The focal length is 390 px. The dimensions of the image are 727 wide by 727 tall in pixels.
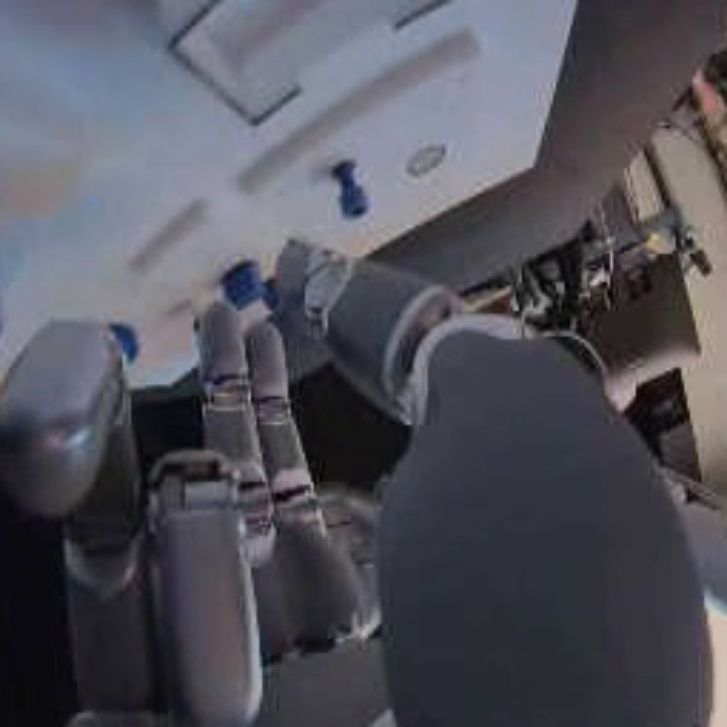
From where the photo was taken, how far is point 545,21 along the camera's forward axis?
5.31 inches

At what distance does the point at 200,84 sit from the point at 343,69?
0.167 ft

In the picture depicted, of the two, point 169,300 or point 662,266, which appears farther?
point 662,266

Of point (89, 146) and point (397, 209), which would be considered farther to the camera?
point (397, 209)

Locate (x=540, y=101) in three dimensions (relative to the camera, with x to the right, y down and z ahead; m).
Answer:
(0.102, -0.125, 0.195)

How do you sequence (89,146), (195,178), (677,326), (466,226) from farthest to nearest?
(677,326) > (466,226) > (195,178) > (89,146)

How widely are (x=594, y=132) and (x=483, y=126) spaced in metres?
0.14

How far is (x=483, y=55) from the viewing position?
0.15 meters

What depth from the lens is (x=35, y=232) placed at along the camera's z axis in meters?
0.11

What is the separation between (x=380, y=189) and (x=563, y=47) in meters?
0.12

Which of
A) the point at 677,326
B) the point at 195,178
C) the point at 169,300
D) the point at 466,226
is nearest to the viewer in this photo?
the point at 195,178

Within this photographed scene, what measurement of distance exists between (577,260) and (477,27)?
0.81 meters

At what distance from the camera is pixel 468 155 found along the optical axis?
0.23 m

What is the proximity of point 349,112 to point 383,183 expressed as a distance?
0.219ft

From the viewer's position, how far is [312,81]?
0.13 meters

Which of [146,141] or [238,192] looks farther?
[238,192]

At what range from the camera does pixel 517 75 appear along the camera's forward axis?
16.7 centimetres

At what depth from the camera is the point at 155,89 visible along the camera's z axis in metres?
0.10

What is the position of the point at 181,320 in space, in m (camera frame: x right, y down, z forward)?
(-0.131, -0.027, 0.259)

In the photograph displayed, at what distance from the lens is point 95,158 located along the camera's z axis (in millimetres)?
107

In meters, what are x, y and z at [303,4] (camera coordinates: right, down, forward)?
(-0.015, -0.073, 0.083)

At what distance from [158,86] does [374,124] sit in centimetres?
9.0

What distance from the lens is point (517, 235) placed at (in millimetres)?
473
